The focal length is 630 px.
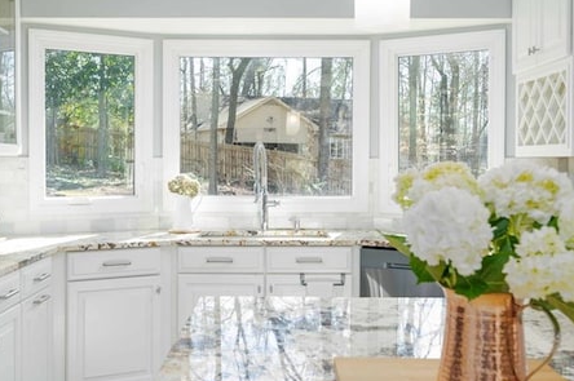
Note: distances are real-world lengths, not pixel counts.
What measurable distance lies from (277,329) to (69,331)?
6.83 ft

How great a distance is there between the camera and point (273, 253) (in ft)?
11.7

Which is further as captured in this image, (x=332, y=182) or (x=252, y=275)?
(x=332, y=182)

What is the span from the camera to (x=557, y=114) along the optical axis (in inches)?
125

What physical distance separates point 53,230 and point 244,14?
1740mm

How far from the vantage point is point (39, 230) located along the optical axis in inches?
150

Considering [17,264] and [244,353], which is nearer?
[244,353]

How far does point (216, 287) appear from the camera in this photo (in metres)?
3.56

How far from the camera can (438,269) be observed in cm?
99

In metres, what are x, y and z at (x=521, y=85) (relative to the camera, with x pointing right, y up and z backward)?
(1.32, 0.59, -3.60)

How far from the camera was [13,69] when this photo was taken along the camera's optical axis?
342 cm

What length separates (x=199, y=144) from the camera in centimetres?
419

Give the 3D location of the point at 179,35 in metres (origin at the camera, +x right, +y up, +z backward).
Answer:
(-0.70, 1.01, -4.09)

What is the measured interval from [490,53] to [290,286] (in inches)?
73.7

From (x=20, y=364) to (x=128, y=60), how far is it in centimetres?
204

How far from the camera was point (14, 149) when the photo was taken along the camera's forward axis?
3417 mm

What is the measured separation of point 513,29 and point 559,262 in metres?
3.10

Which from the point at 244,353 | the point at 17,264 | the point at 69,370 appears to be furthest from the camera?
the point at 69,370

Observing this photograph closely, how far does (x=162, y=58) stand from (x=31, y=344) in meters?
1.99

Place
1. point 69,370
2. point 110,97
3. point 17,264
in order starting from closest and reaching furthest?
1. point 17,264
2. point 69,370
3. point 110,97

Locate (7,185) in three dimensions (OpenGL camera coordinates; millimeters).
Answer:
(-1654, 30, -3686)

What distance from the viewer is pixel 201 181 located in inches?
165
